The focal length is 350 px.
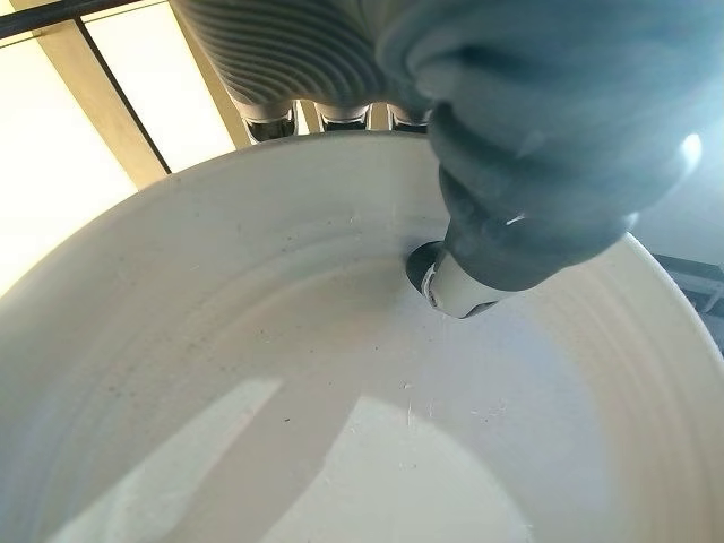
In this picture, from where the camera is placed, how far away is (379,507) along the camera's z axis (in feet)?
0.30

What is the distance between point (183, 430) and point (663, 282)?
133 millimetres

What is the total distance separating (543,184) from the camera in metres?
0.05

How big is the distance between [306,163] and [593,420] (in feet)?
0.37

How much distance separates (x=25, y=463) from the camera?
0.201 ft

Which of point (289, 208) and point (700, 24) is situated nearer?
point (700, 24)

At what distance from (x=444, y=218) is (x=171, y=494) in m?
0.10

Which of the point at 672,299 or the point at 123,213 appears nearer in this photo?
the point at 123,213

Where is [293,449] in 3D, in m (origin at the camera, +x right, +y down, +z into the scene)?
(-0.020, 0.041, 0.092)

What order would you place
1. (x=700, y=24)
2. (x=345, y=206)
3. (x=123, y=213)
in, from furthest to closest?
(x=345, y=206)
(x=123, y=213)
(x=700, y=24)

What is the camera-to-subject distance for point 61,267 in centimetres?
6.2

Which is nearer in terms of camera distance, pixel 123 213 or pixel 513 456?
pixel 123 213

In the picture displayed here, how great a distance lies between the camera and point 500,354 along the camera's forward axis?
0.11 metres

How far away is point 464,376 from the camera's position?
4.27 inches

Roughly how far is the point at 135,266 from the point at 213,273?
0.01m

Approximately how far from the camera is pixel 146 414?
7.7cm

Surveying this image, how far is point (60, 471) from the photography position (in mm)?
66

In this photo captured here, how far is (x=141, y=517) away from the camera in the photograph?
0.07m

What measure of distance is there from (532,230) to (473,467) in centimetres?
7.7

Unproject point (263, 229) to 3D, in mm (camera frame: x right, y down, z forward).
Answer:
(-25, -15, 84)

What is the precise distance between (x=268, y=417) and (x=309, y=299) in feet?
0.11

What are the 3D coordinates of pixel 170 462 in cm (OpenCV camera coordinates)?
(-4.4, 3.7, 7.8)

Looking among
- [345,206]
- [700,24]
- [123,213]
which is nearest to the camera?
[700,24]
